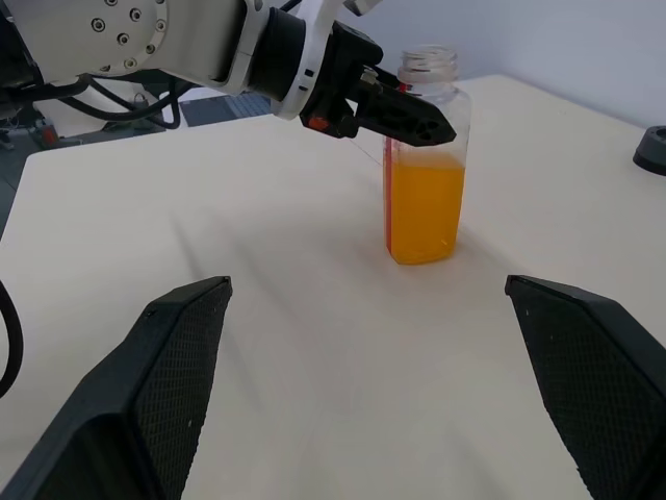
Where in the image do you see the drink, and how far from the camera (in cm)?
[424,208], 31.0 cm

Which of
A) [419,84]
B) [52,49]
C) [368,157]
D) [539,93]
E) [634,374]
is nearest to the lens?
[634,374]

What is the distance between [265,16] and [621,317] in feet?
0.720

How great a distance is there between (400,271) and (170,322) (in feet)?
0.920

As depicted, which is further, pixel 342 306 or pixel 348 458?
pixel 342 306

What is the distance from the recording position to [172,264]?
0.354m

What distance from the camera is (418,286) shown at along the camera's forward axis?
321 mm

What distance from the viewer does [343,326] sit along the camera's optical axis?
0.958ft

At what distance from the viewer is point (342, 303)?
12.16 inches

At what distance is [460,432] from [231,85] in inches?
9.18

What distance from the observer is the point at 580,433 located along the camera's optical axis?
0.243 ft

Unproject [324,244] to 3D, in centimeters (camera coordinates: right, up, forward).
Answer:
(-0.1, 0.5, 36.8)

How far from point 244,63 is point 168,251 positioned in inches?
7.88

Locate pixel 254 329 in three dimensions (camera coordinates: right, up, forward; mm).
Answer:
(-50, -56, 290)

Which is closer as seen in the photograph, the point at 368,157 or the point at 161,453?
the point at 161,453

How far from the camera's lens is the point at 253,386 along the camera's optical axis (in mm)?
253

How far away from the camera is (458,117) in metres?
0.270

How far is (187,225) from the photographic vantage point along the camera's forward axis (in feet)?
1.312
